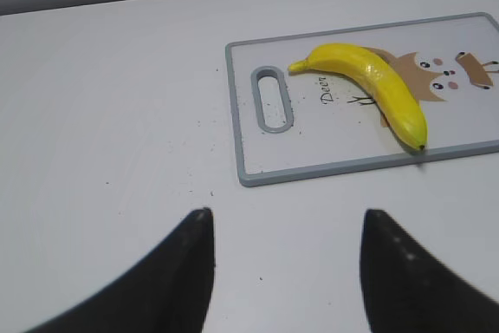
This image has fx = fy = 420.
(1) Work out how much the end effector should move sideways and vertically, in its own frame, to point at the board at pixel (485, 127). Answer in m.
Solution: 0.218 right / 0.094 down
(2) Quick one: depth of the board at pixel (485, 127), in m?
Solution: 0.460
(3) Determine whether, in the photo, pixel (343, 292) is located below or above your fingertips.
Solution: below
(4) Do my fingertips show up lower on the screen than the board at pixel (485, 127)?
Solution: yes
